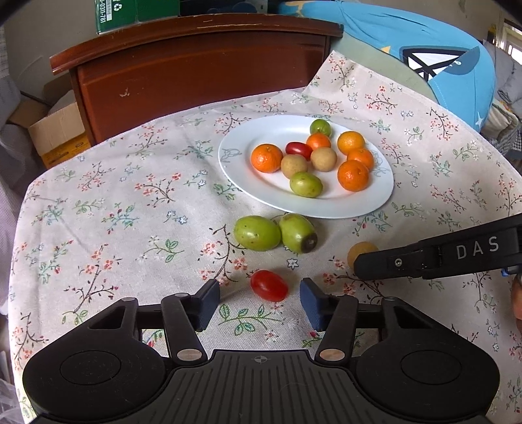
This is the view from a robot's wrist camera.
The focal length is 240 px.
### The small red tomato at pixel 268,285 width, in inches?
It measures about 0.8 in.

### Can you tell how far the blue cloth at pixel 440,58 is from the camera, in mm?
It's about 220 mm away.

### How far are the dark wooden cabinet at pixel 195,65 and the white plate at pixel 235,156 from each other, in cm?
Around 18.1 cm, point to point.

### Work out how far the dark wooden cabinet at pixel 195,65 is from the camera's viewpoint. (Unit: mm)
296 mm or so.

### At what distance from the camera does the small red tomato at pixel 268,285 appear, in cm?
Close to 15.6 cm.

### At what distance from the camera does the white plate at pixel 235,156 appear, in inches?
About 10.2 in from the camera.

